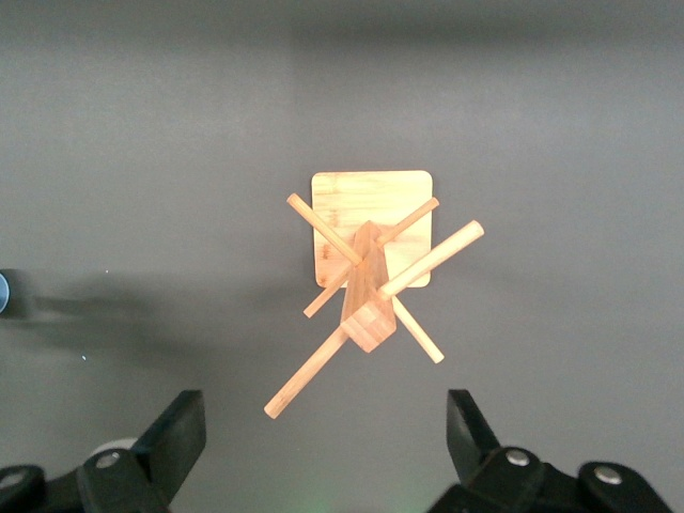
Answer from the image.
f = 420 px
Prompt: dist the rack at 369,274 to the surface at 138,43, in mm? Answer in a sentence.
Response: My estimate is 481 mm.

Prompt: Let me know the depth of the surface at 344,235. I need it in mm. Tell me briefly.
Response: 576 mm, roughly.

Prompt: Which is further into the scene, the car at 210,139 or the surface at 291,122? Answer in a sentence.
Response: I'd need a view that shows the car, and this one doesn't.

